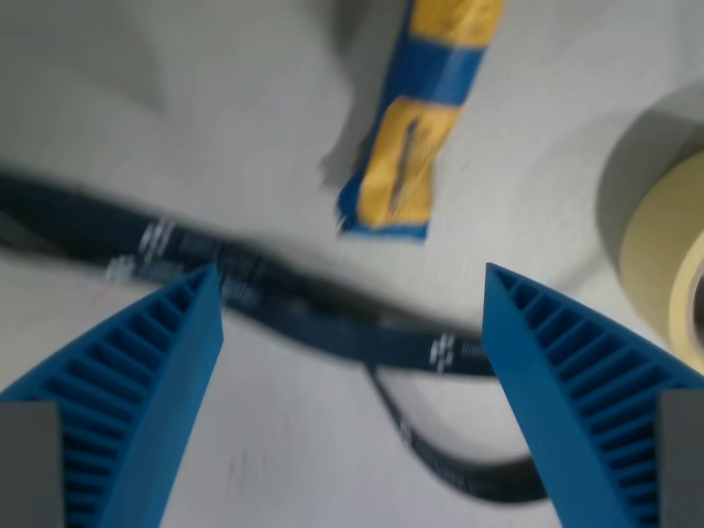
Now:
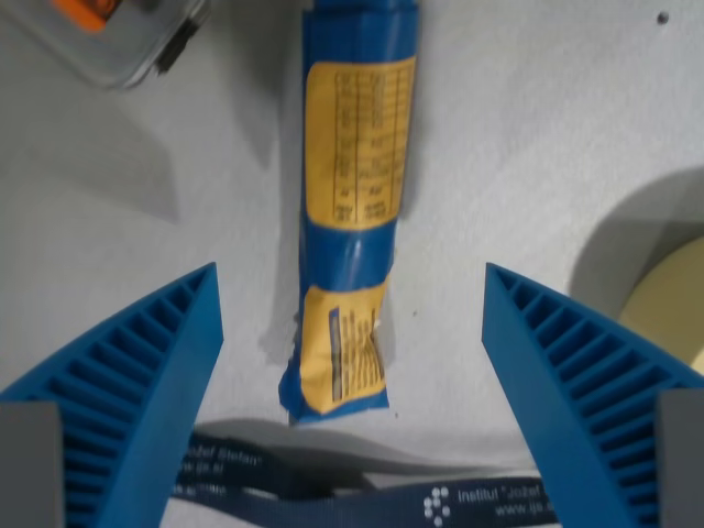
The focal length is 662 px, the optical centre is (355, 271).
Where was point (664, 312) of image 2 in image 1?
[687, 193]
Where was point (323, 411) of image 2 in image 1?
[374, 227]
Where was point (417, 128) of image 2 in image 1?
out of view
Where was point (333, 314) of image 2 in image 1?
[411, 126]
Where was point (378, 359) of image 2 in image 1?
[431, 190]
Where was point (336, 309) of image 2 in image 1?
[414, 121]
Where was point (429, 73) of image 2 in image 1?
out of view
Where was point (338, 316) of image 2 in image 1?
[414, 129]
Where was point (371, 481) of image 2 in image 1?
[385, 323]
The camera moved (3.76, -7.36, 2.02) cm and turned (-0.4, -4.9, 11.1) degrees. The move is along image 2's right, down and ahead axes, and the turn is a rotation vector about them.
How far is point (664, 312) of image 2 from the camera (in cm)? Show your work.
Match in image 1: (687, 193)
Lens distortion: small
Corrected for the turn = (687, 193) rotated by (0.4, 4.9, -11.1) degrees = (738, 113)
Shift in y = 113 - 312 = -199 px
Pixels from centre = 113 - 271 = -158 px
Depth = (focal length × move down - pixels from centre × move ahead) / shift = (662 × (-7.36) - (-158) × 2.02) / (-199) = (-4872.32 - (-319.16)) / (-199) = -4553.16 / (-199) = 22.9 cm
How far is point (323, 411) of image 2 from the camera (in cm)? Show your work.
Match in image 1: (374, 227)
Lens distortion: small
Corrected for the turn = (374, 227) rotated by (0.4, 4.9, -11.1) degrees = (421, 214)
Shift in y = 214 - 411 = -197 px
Pixels from centre = 214 - 271 = -57 px
Depth = (focal length × move down - pixels from centre × move ahead) / shift = (662 × (-7.36) - (-57) × 2.02) / (-197) = (-4872.32 - (-115.14)) / (-197) = -4757.18 / (-197) = 24.1 cm
